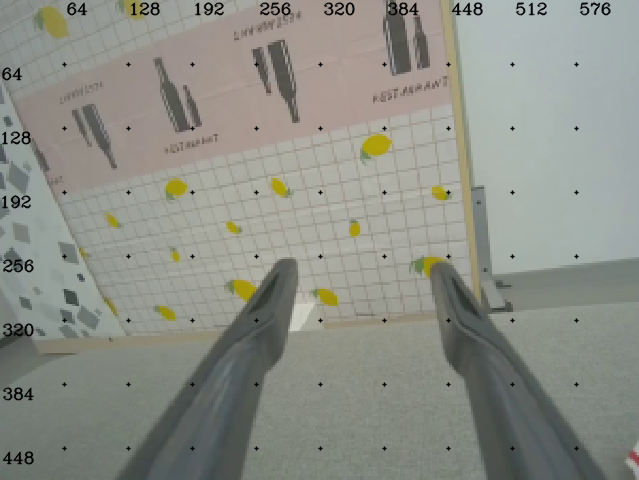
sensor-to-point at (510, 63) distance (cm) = 82.3
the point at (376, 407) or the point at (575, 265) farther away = point at (575, 265)
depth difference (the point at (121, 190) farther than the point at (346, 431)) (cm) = 78.3
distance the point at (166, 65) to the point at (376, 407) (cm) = 95.1
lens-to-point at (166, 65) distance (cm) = 89.1
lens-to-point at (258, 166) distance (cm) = 92.2
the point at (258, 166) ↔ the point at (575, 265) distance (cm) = 97.6
